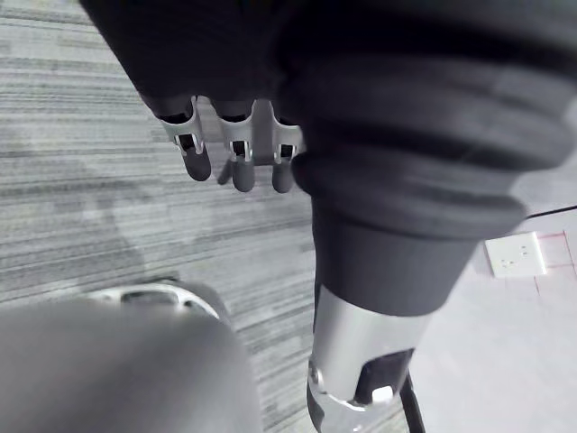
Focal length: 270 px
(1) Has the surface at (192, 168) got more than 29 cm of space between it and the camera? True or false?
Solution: False
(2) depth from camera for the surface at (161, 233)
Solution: Approx. 58.1 cm
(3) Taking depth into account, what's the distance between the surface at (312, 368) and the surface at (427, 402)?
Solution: Approx. 92.5 cm
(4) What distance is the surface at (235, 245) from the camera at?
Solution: Approx. 65.7 cm
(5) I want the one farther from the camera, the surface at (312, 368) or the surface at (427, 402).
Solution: The surface at (427, 402)
